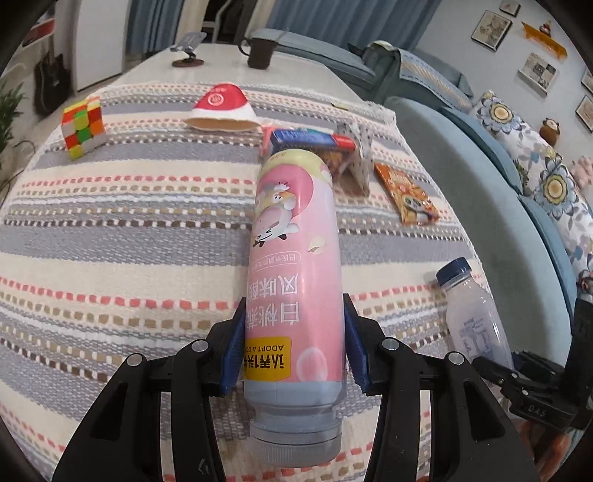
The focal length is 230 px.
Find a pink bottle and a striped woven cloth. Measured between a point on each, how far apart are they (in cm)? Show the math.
Pink bottle: at (295, 359), depth ~ 7.5 cm
Striped woven cloth: at (124, 246), depth ~ 14.2 cm
Offset in the image plane ~ 14.0 cm
Depth offset = 14.2 - 7.5 = 6.7 cm
Distance = sqrt(offset in the image plane**2 + depth offset**2) = sqrt(14.0**2 + 6.7**2) = 15.5 cm
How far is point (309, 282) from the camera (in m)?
0.09
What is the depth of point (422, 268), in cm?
23.0
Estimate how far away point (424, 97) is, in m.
0.92
